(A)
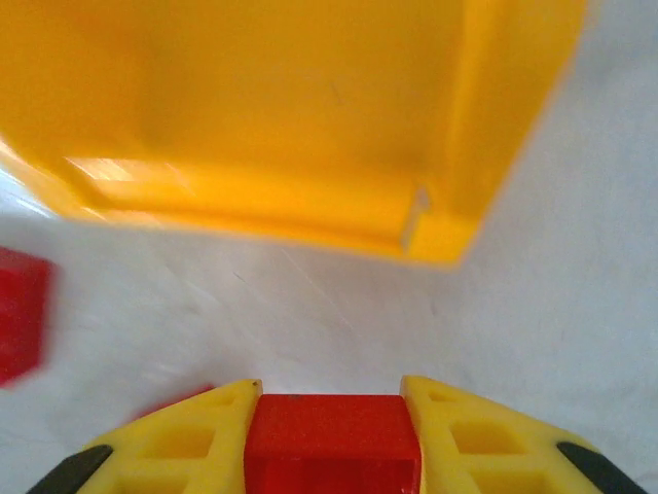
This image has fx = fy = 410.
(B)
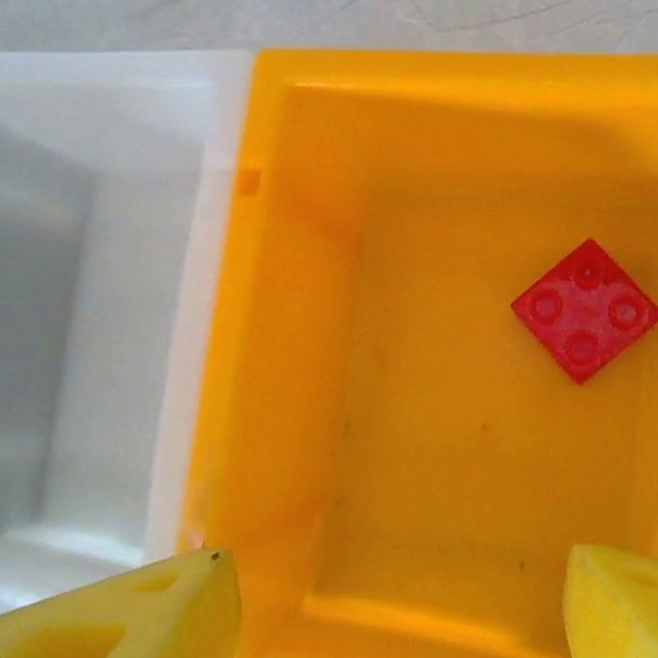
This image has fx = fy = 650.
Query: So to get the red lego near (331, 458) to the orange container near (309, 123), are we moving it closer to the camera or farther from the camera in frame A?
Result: Farther.
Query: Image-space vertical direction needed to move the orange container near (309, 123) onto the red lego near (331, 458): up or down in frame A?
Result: Down.
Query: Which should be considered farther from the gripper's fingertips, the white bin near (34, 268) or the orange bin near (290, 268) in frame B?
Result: The white bin.
